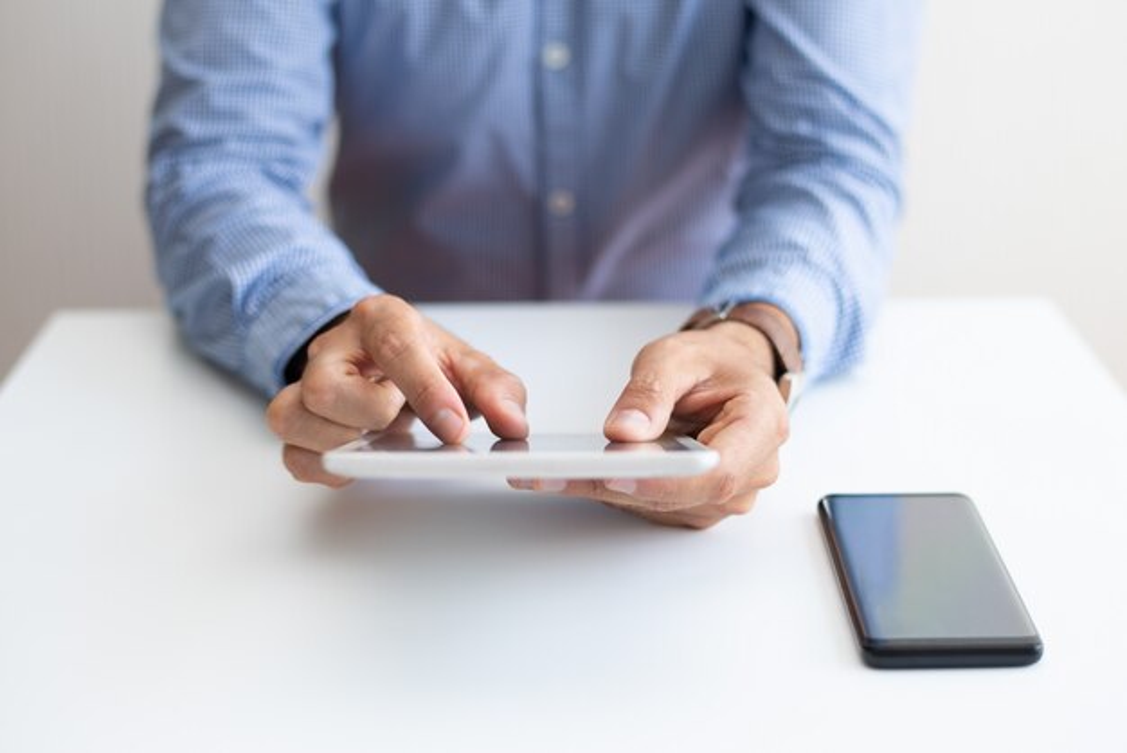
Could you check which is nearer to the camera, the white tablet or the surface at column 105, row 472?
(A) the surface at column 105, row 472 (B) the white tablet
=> (B) the white tablet
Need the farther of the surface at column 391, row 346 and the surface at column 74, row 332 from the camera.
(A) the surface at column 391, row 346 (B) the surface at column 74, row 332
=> (B) the surface at column 74, row 332
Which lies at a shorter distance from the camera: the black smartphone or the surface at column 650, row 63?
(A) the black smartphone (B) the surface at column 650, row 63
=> (A) the black smartphone
